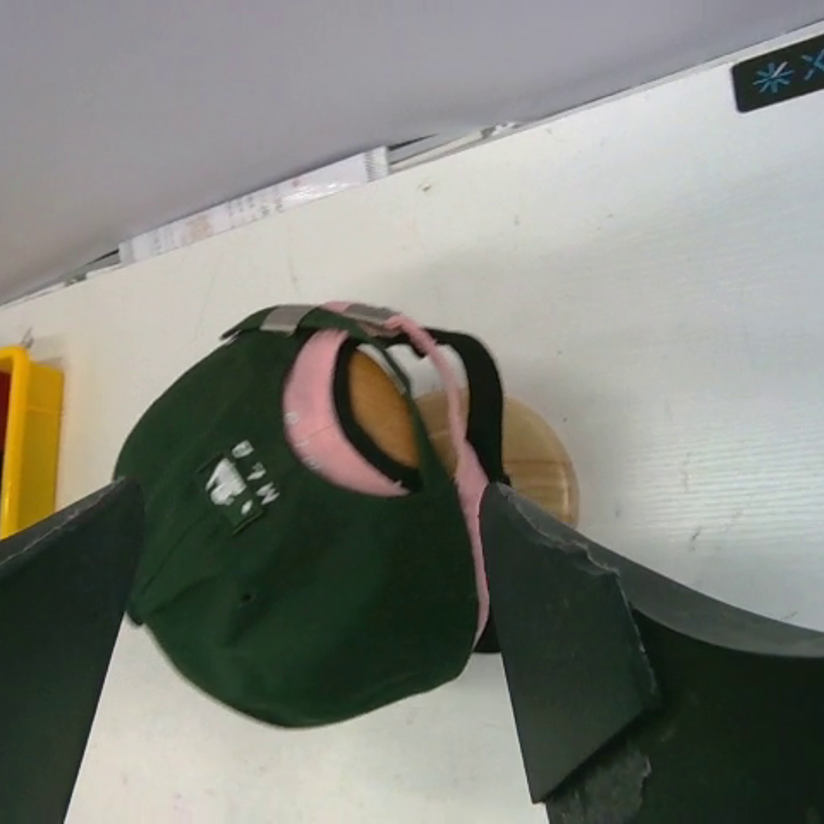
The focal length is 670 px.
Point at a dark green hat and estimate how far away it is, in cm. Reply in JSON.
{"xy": [309, 599], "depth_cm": 24.9}
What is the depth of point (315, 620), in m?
0.249
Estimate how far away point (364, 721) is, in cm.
48.7
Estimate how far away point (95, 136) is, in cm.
54.3
